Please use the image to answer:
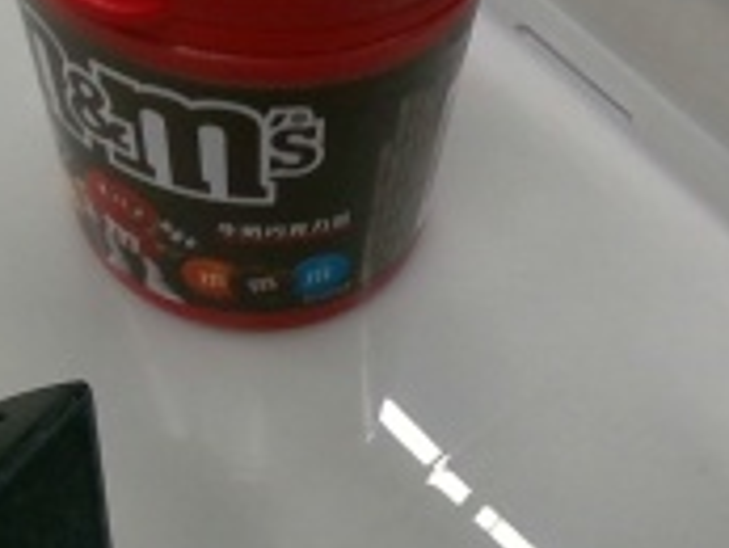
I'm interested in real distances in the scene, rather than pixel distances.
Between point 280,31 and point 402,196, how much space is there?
46mm

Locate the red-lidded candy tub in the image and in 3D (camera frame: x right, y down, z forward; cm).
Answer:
[238,77], at (-1.5, -2.3, 11.3)

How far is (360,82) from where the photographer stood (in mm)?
117

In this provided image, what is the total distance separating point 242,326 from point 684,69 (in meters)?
0.112

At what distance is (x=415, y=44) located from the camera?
0.386ft

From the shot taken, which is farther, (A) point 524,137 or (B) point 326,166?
(A) point 524,137

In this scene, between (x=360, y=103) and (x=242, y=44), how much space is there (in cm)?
1.8

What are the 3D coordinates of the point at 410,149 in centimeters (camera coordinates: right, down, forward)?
(0.7, -1.8, 13.7)

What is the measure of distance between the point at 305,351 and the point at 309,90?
6.0 centimetres

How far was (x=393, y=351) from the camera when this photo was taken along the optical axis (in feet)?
0.544

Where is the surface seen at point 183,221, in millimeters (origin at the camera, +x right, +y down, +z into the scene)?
(-26, -7, 138)

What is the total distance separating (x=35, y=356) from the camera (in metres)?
0.159

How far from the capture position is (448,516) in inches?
5.88

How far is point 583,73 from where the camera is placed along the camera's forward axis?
209mm

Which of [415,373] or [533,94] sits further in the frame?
[533,94]

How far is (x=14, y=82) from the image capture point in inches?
7.54

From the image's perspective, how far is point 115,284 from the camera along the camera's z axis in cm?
16.8

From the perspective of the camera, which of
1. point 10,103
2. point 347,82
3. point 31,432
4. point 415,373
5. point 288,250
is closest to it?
point 31,432
